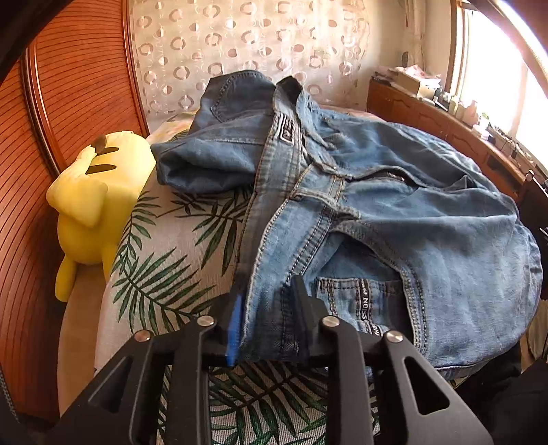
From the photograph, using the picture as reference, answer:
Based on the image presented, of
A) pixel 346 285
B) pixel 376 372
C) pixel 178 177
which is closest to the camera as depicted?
pixel 376 372

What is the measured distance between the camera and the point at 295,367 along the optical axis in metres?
0.105

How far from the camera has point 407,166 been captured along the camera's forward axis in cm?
23.7

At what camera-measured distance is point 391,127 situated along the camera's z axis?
0.938ft

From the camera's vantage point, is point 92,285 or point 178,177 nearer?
point 178,177

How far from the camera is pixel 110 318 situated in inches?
4.68

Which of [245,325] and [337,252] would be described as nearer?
[245,325]

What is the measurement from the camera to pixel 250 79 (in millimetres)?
284

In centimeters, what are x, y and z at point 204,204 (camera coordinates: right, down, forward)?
(-6.3, -2.5, 20.1)

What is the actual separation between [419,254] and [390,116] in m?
2.033

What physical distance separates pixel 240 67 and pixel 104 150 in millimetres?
1646

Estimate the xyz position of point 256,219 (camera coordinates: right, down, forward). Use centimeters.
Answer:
(-0.9, -0.7, 15.9)

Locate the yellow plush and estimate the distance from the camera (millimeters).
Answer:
(92, 205), 301 millimeters

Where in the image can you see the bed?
(164, 240)

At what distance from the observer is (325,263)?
0.139 meters

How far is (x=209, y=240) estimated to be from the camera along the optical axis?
170 mm

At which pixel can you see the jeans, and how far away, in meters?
[377, 205], 0.179 meters

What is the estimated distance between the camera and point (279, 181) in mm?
178

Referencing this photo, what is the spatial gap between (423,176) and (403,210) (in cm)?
10.9

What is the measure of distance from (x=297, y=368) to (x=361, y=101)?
7.772 ft
